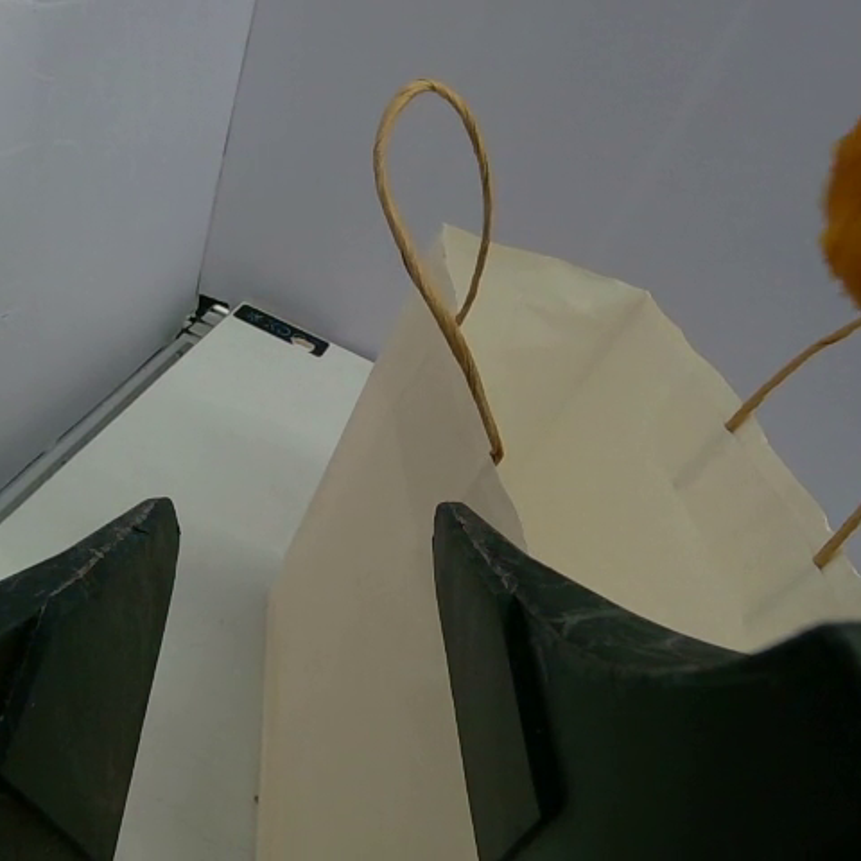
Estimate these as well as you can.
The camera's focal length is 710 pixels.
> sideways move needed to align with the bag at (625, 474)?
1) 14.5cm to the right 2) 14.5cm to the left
1
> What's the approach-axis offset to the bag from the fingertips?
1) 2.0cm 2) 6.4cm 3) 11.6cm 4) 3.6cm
3
